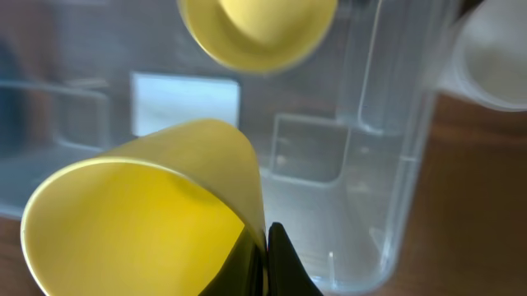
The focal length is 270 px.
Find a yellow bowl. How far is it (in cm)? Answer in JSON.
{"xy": [258, 35], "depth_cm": 21.5}
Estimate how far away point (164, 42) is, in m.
0.286
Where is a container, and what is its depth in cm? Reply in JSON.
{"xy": [332, 116], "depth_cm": 26.9}
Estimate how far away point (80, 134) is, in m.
0.333
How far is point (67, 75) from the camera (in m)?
0.318
